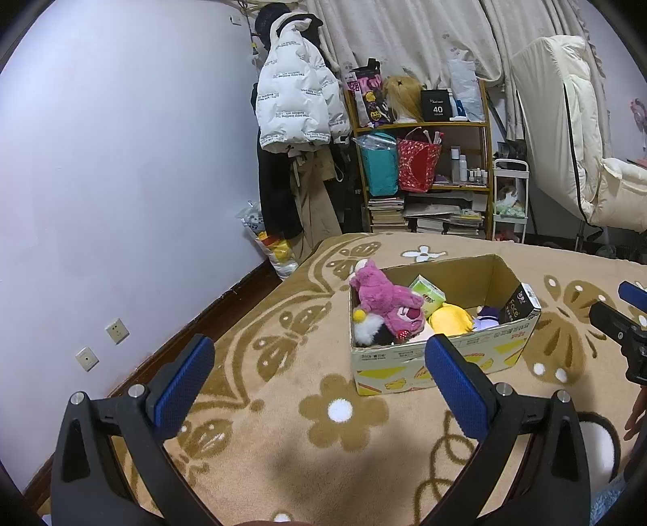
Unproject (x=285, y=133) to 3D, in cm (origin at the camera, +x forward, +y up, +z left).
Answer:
(87.8, 51.2, 13.7)

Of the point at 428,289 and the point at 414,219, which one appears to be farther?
the point at 414,219

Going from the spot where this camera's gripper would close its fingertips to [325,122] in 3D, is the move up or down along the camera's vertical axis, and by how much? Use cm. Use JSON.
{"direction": "up", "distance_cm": 62.5}

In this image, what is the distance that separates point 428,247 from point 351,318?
0.410m

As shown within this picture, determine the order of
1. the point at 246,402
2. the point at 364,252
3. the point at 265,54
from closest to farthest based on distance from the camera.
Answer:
the point at 246,402 < the point at 364,252 < the point at 265,54

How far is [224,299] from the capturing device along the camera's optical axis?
128.3cm

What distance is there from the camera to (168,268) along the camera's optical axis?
100.0 centimetres

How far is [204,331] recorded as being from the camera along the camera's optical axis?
3.826 ft

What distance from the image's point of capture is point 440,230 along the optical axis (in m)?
1.224

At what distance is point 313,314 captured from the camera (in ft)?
1.596

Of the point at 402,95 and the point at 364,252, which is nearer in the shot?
the point at 364,252

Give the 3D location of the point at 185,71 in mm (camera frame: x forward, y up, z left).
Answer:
(841, 979, 684)

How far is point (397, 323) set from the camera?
0.953 ft

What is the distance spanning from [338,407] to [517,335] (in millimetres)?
251

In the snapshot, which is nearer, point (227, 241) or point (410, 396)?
point (410, 396)

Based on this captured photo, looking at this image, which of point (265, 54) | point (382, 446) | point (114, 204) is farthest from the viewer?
point (265, 54)

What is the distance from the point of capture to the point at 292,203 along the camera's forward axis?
1256 mm

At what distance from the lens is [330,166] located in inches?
49.78

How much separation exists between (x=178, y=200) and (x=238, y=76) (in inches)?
33.41

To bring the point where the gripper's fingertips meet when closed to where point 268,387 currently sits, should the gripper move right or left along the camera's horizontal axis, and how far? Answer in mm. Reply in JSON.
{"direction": "left", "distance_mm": 78}

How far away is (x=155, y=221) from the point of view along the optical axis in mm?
918

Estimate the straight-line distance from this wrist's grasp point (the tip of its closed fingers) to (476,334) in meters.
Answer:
0.198

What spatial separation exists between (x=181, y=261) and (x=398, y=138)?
1.187 m

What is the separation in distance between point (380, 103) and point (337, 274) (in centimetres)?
98.1

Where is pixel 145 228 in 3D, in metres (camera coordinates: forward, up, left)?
(0.882, 0.155, 0.758)

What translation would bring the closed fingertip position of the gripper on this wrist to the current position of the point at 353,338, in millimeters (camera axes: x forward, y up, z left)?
(144, -50, -38)

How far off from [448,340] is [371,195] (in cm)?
128.4
